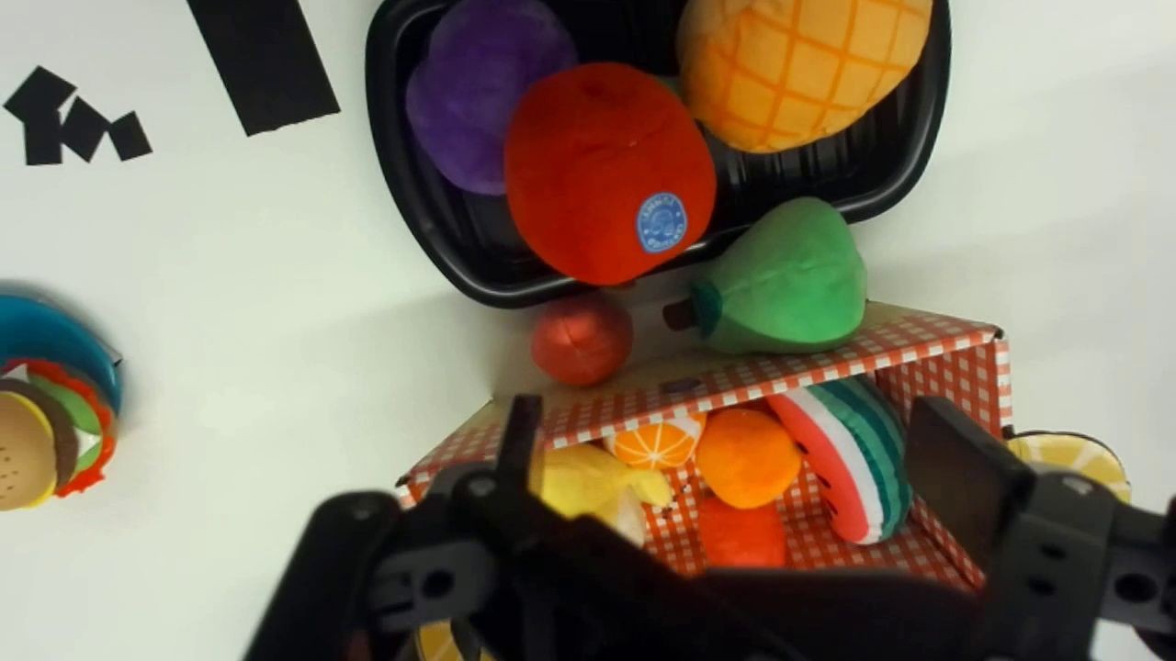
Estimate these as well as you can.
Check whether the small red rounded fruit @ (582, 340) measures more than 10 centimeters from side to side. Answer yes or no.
No

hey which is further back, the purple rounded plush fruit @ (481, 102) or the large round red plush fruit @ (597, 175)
The purple rounded plush fruit

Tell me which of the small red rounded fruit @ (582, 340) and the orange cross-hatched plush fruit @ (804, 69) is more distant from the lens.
The small red rounded fruit

